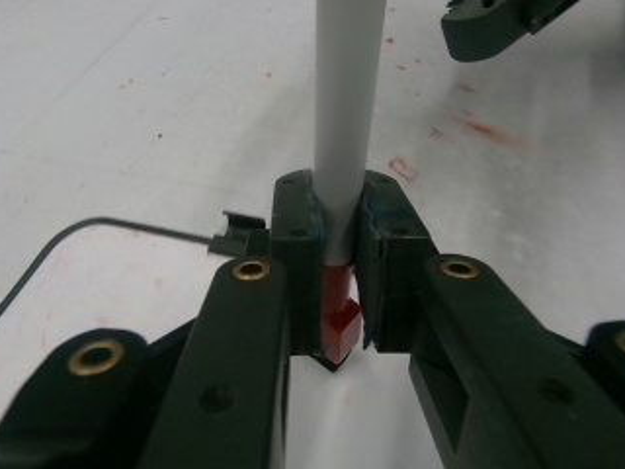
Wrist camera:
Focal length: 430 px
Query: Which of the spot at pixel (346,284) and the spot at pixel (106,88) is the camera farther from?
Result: spot at pixel (106,88)
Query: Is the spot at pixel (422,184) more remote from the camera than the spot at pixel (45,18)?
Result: no
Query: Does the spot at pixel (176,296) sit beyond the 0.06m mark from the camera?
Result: yes
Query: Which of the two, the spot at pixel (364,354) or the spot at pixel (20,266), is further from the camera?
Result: spot at pixel (20,266)
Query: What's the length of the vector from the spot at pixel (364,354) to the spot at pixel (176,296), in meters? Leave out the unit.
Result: 0.069
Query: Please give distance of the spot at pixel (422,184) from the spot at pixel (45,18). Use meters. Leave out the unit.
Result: 0.300
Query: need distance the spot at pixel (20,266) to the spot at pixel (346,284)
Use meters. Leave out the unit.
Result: 0.139
